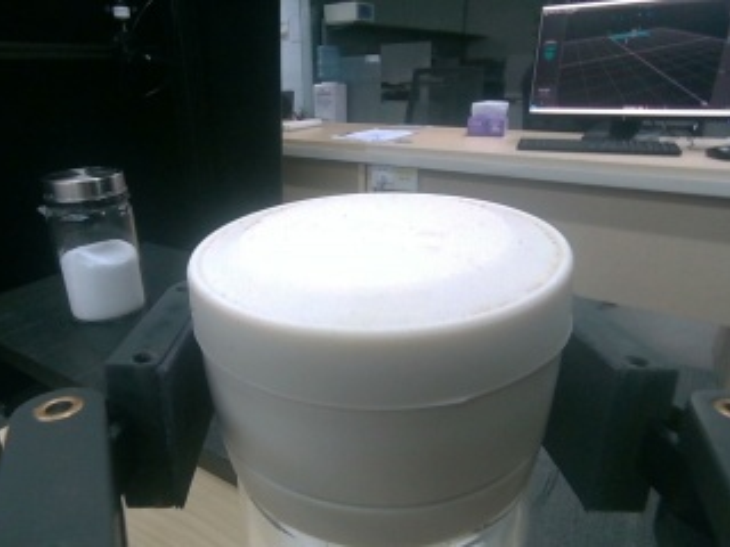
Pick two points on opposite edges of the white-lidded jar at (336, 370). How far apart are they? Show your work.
Actual size ≈ 4.9 cm
Edge pixels: (208, 370), (555, 370)
Apparent size = 555 − 208 = 347 px
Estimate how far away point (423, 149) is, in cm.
165.4
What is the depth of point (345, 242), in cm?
8.0
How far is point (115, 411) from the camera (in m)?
0.07
